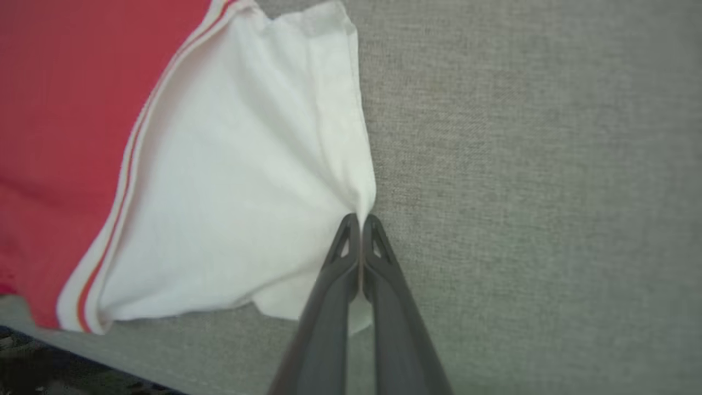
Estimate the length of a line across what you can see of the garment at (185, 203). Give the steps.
True size ≈ 12.2 cm
Endpoints: (174, 49), (193, 309)
Size in pixels = √((193 − 174)² + (309 − 49)²) = 261 px
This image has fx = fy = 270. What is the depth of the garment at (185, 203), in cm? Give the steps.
Depth = focal length × true size / size in pixels = 270 × 12.2 / 261 = 12.6 cm
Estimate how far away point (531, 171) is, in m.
0.106
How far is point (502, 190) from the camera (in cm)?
10.7
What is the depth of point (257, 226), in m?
0.114
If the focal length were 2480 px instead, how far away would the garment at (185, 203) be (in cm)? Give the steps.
Depth = focal length × true size / size in pixels = 2480 × 12.2 / 261 = 115.9 cm
